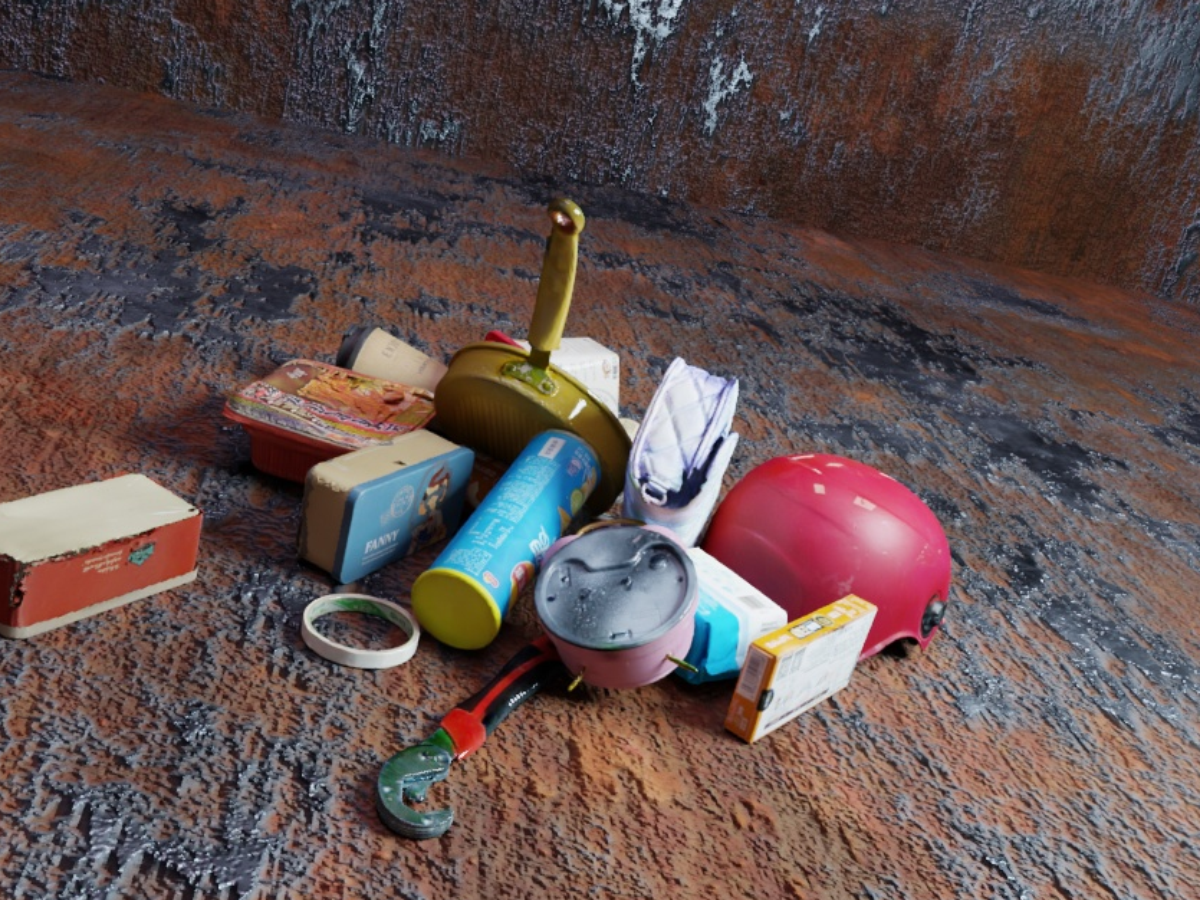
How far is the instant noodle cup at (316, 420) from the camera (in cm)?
122.0
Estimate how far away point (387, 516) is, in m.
1.052
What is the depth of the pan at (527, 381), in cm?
111.7
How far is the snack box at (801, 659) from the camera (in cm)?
98.6
